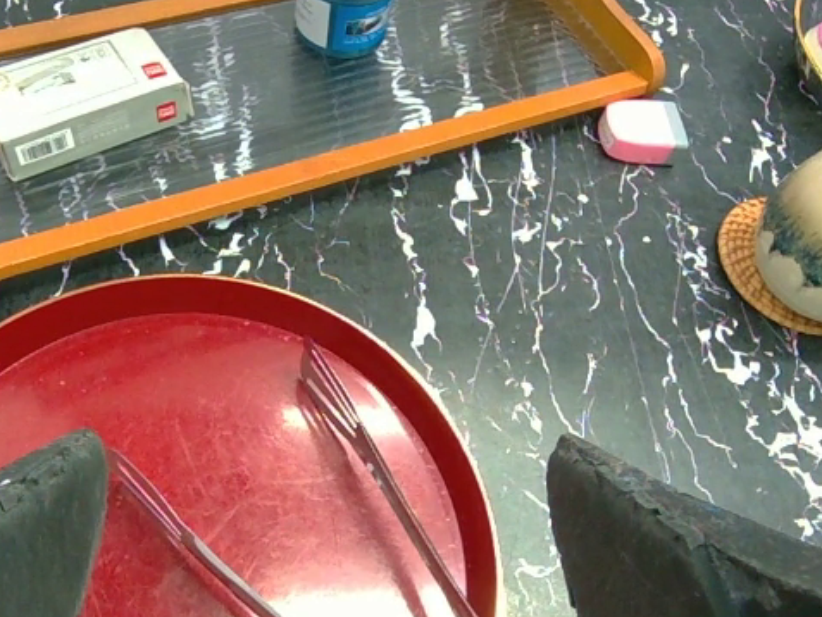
> To reach the pink block @ (645,131) from the image centre, should the gripper move away from or towards the image's right edge?
towards
> To tow the pink block @ (645,131) toward the nearer side edge of the picture, do you pull it left?
no
> If you guide a person sharing the camera's view toward the woven coaster @ (750,266) by clock directions, with 12 straight ahead, is it closer to 3 o'clock or 9 o'clock?
3 o'clock
